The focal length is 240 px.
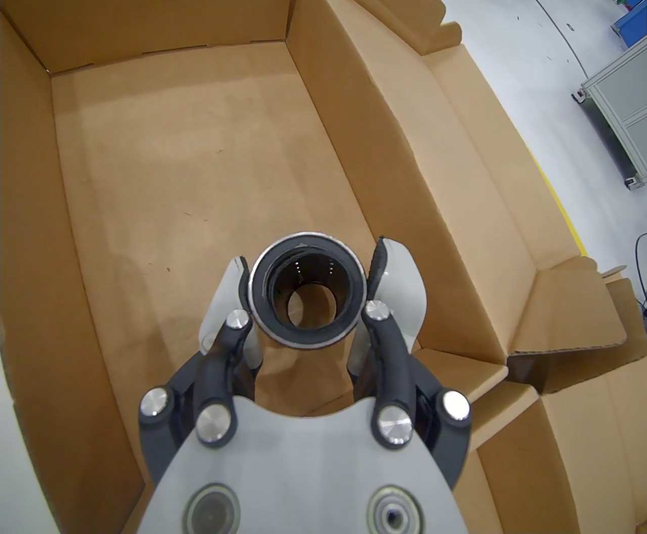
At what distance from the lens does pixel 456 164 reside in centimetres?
18.9

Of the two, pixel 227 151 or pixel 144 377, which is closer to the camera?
pixel 144 377

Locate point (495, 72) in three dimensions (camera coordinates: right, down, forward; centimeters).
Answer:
(120.9, -124.3, 146.9)

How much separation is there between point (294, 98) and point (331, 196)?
0.099 meters

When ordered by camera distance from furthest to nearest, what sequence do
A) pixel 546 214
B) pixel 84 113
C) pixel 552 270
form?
pixel 546 214, pixel 552 270, pixel 84 113

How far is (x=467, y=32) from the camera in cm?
151.0

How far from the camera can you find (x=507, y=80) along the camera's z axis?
1.490 m

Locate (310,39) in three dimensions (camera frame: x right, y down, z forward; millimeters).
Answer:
(-3, -181, 190)

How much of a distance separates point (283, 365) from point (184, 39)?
0.893ft

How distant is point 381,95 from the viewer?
150 mm

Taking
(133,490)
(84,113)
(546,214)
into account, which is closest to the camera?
(133,490)

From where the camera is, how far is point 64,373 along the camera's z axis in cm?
10.6

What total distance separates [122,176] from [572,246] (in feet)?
1.511

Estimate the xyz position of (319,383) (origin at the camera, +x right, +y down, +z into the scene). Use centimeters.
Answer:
(0.3, 8.6, 16.5)

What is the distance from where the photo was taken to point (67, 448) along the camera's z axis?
0.298ft

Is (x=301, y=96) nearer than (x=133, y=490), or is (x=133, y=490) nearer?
(x=133, y=490)

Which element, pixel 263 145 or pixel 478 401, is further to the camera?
pixel 263 145

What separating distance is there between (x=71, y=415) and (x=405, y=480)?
142 millimetres

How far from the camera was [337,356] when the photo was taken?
0.172m

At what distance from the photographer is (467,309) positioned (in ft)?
0.459

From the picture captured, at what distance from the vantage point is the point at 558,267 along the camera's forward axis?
24.7 centimetres

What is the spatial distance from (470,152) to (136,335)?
33.7cm
